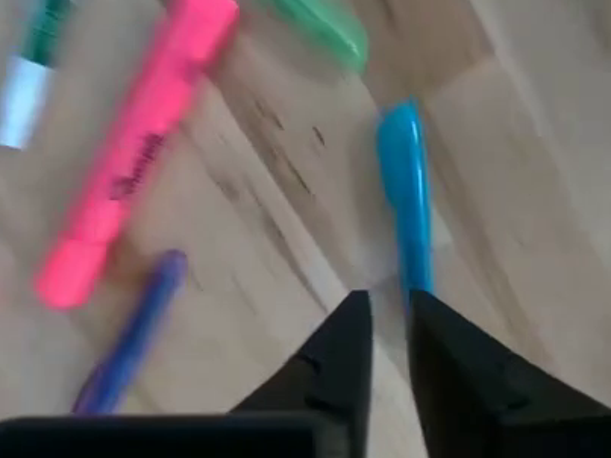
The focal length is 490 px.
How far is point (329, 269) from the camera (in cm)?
18.3
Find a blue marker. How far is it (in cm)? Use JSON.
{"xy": [402, 156], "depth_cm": 16.9}
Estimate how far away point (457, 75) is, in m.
0.169
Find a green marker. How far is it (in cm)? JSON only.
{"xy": [31, 62], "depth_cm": 15.7}
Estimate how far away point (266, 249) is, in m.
0.181
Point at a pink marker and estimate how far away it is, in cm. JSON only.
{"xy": [203, 11], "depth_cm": 14.8}
